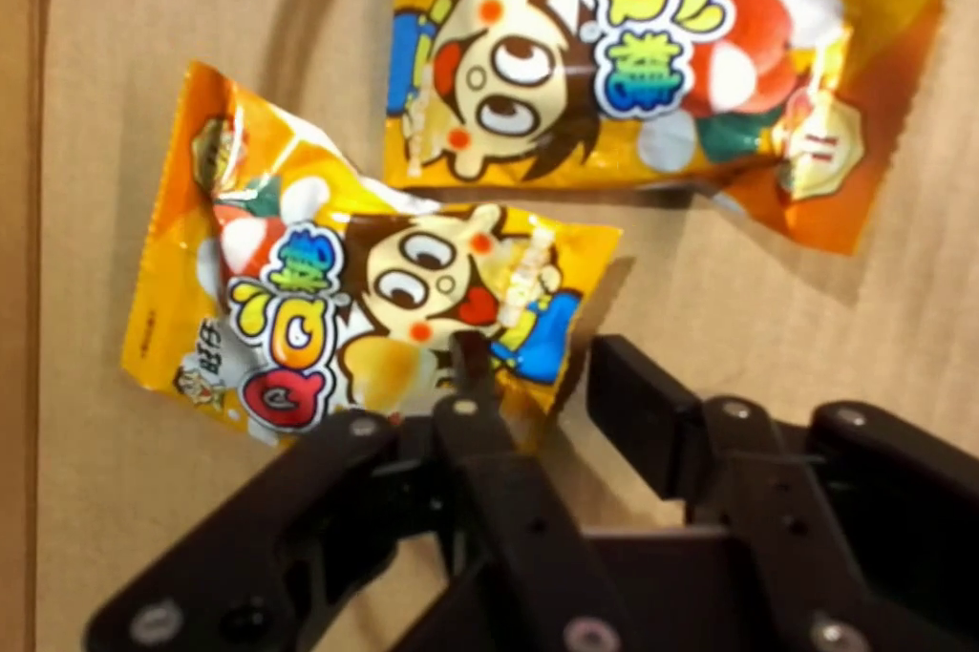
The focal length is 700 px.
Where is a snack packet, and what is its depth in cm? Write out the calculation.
Position in the image: (318, 275)
Endpoints: (152, 220), (559, 383)
Size in the image = sqrt((559 - 152)^2 + (383 - 220)^2) = 438 px
Physical size ≈ 10.8 cm
Distance from the camera = focal length * physical size / size in the image = 700 * 10.8 / 438 = 17.3 cm
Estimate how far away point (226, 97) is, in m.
0.17
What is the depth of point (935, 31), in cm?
13.4
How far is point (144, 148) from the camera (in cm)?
19.9
